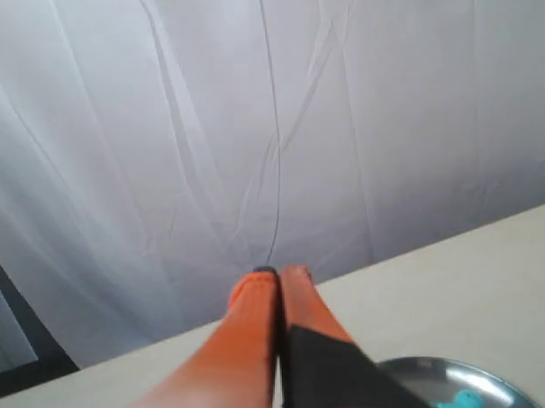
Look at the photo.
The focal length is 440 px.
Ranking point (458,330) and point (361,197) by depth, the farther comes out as point (361,197).
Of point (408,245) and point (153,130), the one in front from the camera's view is point (153,130).
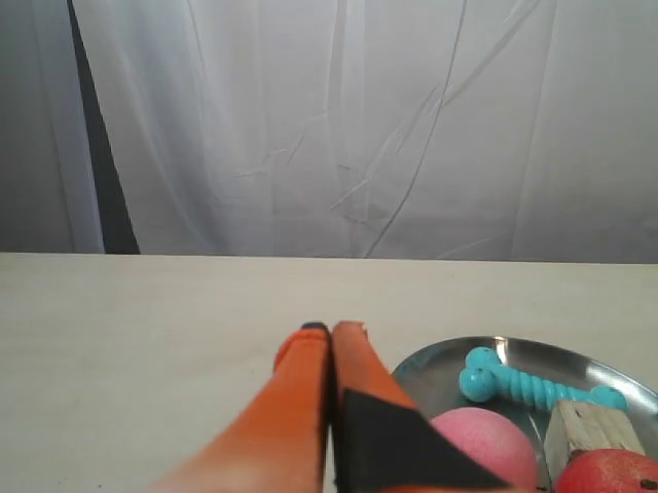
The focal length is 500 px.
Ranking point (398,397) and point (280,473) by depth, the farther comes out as point (398,397).
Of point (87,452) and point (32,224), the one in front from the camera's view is point (87,452).
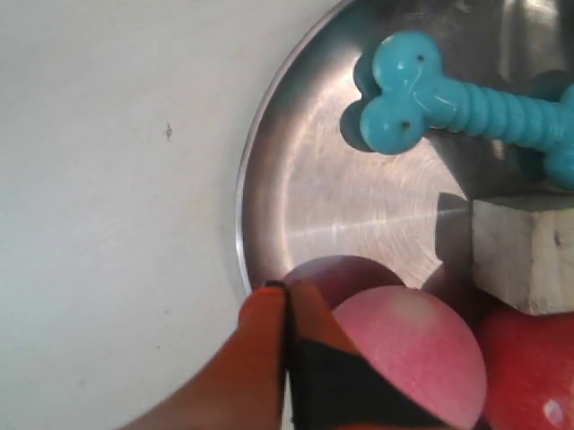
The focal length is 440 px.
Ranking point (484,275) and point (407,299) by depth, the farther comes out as point (484,275).
